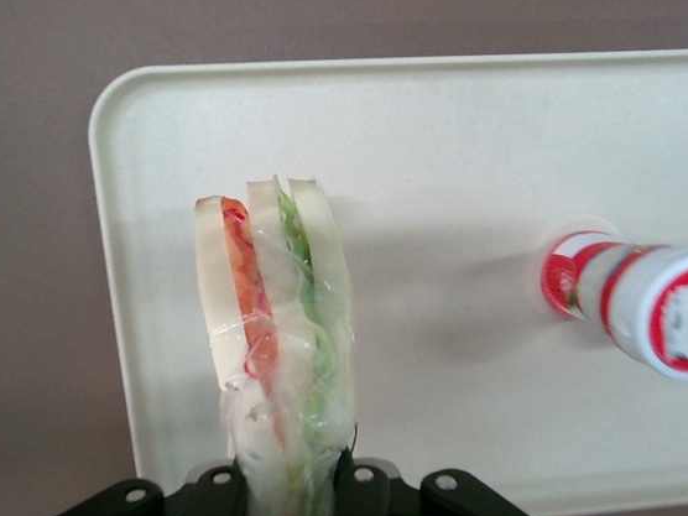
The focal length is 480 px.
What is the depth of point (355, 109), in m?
0.242
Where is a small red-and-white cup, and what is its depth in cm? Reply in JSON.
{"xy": [634, 307], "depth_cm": 19.1}
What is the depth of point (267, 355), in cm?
12.7
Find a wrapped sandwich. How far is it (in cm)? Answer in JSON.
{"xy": [272, 329], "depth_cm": 13.0}
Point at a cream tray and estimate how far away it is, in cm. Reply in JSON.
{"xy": [448, 142], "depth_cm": 24.9}
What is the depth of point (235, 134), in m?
0.239
